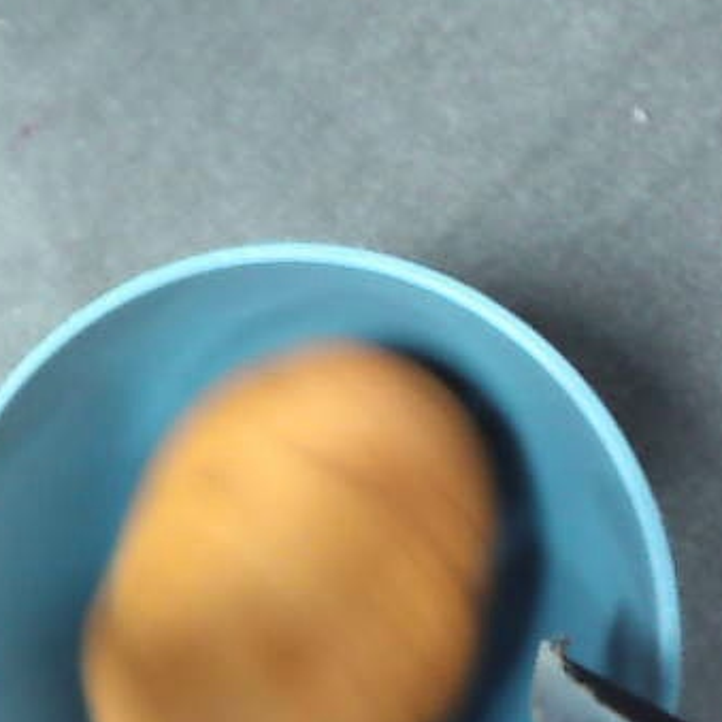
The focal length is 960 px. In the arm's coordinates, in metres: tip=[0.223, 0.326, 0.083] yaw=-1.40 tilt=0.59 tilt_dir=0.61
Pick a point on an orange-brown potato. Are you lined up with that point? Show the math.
Orange-brown potato: pixel (286, 618)
Where the gripper would land: (252, 671)
Error right in the picture ≈ 0.005 m
Error up in the picture ≈ 0.008 m
Picture right, in the arm's axes = (cos(yaw), sin(yaw)) = (cos(-1.40), sin(-1.40)) = (0.170, -0.985)
Picture up, in the arm's axes = (-sin(yaw), cos(yaw)) = (0.985, 0.170)
Move = error right × picture right + error up × picture up = 0.005 × (0.170, -0.985) + 0.008 × (0.985, 0.170) = (0.009, -0.004) m
Target = tip + move = (0.223, 0.326) + (0.009, -0.004) = (0.232, 0.322) m
Length of the move = √(0.009² + (-0.004)²) = 0.010 m
Lined up (within 0.02 m)? 0.010 < 0.02, so yes
